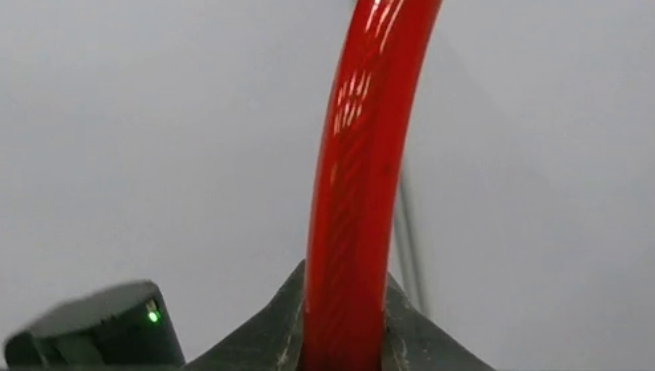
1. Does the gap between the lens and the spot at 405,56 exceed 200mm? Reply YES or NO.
NO
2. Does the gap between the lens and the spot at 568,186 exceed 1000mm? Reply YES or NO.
NO
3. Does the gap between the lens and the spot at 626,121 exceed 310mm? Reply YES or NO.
YES
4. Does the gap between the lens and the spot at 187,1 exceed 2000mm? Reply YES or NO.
NO
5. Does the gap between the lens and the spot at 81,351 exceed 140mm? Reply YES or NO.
YES
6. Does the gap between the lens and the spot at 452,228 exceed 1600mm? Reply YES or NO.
NO
